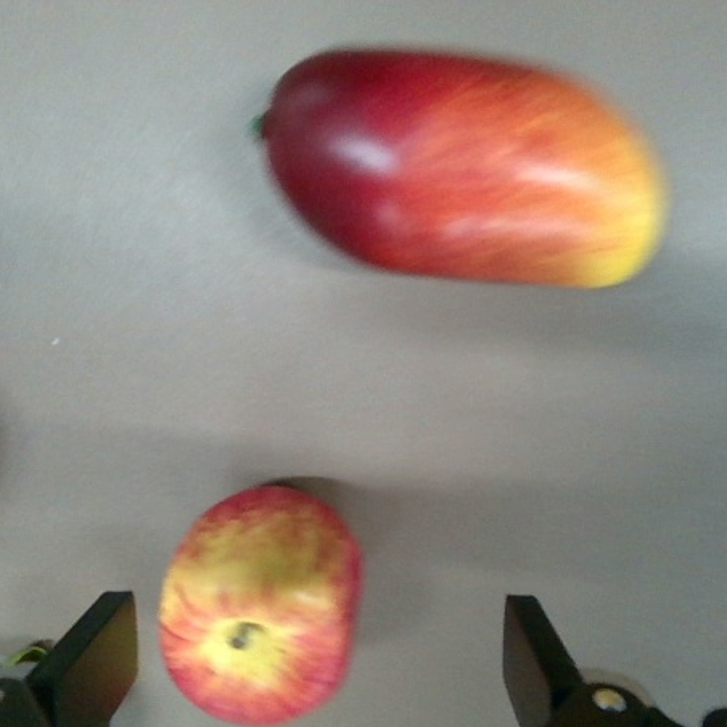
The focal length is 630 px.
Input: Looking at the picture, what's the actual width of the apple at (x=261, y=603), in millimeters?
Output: Probably around 62 millimeters.
